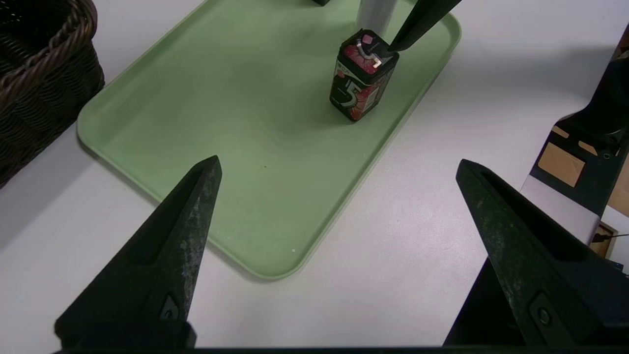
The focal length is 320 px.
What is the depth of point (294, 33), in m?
0.37
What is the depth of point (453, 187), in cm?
32.6
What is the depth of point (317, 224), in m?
0.30
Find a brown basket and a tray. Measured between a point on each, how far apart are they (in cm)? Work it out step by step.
Brown basket: pixel (51, 72), depth: about 23.7 cm
Tray: pixel (221, 94), depth: about 34.2 cm
Offset in the image plane: about 10.0 cm
Depth offset = 34.2 - 23.7 = 10.5 cm
Distance = sqrt(offset in the image plane^2 + depth offset^2) = sqrt(10.0^2 + 10.5^2) = 14.5 cm
